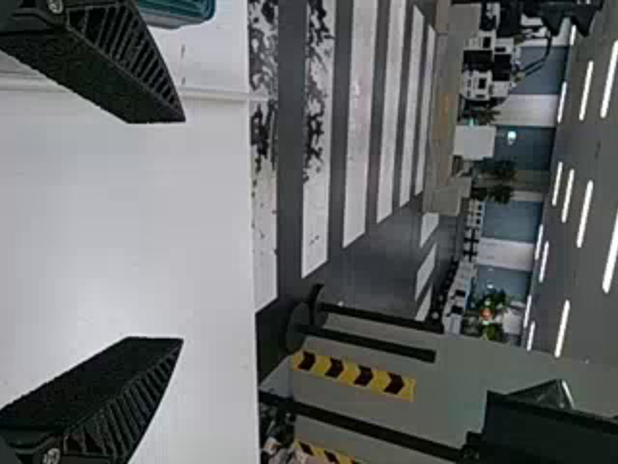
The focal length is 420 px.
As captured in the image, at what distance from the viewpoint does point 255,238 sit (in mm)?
2147

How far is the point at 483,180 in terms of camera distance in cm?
1401.4

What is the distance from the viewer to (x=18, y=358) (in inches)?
14.68

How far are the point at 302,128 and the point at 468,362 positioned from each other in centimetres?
183.1

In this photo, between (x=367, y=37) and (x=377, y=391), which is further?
(x=367, y=37)

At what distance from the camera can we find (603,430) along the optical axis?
4.597 ft

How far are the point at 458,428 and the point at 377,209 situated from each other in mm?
2253

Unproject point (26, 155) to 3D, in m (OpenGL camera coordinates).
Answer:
(-0.232, 0.063, -0.354)

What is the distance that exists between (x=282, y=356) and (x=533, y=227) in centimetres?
1352.5

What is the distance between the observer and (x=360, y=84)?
126.50 inches

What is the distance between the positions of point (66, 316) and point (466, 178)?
28.295 ft

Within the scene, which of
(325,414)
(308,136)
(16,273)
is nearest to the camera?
(16,273)

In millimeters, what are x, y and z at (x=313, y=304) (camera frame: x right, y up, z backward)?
(39, -500, -2907)

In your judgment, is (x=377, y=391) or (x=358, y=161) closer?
(x=377, y=391)

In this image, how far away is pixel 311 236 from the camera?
2784mm

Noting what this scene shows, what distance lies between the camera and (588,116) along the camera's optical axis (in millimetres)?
8338

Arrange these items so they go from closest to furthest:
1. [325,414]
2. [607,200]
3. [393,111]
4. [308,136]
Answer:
1. [325,414]
2. [308,136]
3. [393,111]
4. [607,200]

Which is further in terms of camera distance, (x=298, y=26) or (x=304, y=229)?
(x=304, y=229)

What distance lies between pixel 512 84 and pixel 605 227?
4359 millimetres

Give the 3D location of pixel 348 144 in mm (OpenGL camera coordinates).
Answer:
(307, 673, -3184)

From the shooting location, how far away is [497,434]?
1531mm

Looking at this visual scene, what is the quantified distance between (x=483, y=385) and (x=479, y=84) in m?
7.357

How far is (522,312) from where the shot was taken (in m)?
13.151
